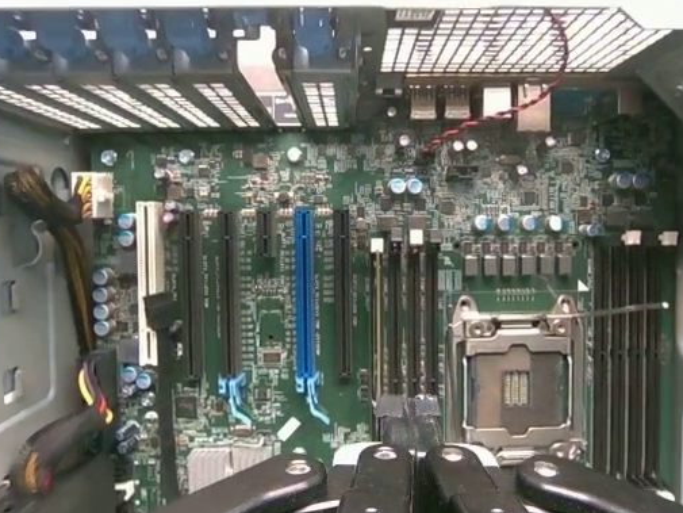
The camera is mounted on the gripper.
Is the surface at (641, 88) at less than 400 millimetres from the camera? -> Yes
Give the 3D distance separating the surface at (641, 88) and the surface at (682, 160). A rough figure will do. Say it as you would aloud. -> Fifty-two millimetres
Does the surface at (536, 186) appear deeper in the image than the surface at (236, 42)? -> Yes
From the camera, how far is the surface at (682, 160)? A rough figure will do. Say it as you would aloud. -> Two hundred eighty-two millimetres
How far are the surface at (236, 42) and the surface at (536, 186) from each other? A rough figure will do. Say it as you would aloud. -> One hundred eighty-three millimetres
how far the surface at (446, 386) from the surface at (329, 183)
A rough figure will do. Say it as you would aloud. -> One hundred twenty-nine millimetres
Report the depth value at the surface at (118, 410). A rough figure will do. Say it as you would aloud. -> Two hundred ninety-six millimetres
